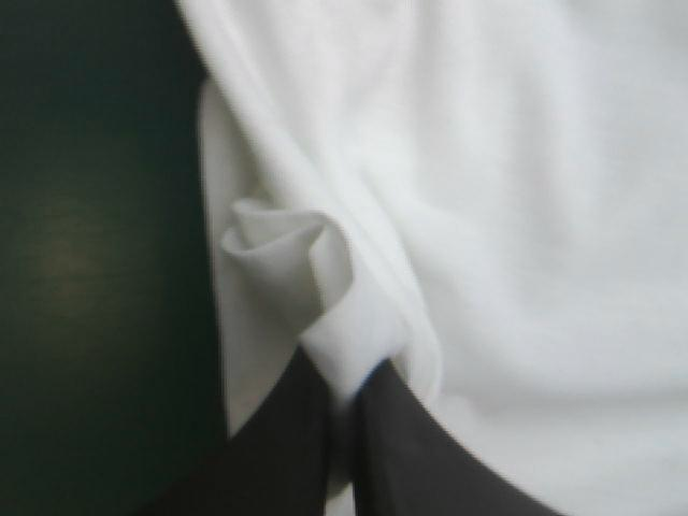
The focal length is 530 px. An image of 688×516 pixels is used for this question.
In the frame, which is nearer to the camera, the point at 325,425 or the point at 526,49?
the point at 325,425

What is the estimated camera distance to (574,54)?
15.5 centimetres

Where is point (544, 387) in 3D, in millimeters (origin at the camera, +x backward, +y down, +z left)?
(-157, 46, -60)

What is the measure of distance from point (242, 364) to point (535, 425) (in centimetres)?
9.0

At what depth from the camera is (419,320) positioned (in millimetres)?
150

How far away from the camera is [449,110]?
5.97 inches

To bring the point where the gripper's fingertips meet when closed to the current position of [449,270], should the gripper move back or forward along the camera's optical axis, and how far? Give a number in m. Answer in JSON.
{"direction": "forward", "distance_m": 0.032}

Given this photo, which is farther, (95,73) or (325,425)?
(95,73)

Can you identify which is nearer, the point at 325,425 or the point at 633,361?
the point at 325,425

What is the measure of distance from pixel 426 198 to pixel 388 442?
8.9 cm

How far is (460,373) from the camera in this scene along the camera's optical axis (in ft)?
0.506

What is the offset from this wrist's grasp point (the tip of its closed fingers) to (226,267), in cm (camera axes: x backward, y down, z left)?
(-3.0, -2.1, 3.4)

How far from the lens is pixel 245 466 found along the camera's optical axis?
0.069 meters

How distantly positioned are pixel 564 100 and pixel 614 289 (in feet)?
0.190

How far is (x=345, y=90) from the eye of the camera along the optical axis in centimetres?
14.6

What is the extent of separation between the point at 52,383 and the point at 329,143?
0.108m

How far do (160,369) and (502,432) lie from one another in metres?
0.104

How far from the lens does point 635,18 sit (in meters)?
0.155

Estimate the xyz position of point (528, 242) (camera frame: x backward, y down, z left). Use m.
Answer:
(-0.157, 0.003, -0.056)

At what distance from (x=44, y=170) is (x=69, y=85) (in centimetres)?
2.5

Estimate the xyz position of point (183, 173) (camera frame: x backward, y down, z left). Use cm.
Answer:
(-15.2, -1.7, 4.4)

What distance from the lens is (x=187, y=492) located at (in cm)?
6.3

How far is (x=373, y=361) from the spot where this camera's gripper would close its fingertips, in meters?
0.021

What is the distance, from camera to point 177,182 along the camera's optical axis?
0.152 metres

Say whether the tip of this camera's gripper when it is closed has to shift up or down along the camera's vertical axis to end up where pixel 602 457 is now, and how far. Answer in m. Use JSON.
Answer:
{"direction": "down", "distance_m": 0.038}
